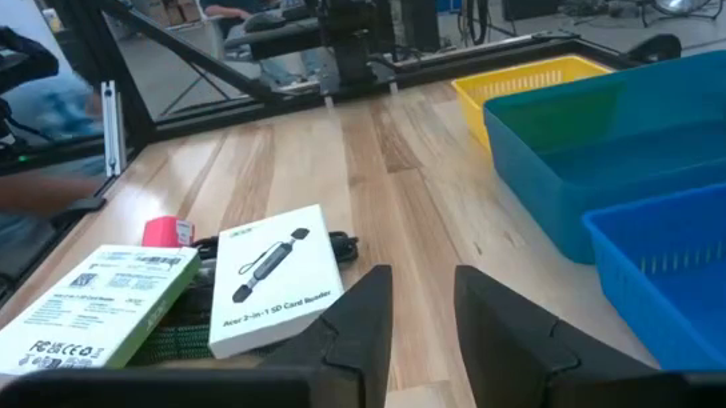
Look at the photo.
the spot at [100, 90] camera distance (centimeters):
67.4
range the spot at [239, 119] to the spot at [671, 159] (centimeters):
60.1
far object the spot at [110, 344] vs the spot at [239, 119]:
spot at [239, 119]
depth at the spot at [714, 15] (centimeters):
345.1
the spot at [110, 344] distance from the spot at [100, 90] (centimeters):
55.0
closer to viewer the spot at [228, 294] vs the spot at [314, 43]:
spot at [228, 294]
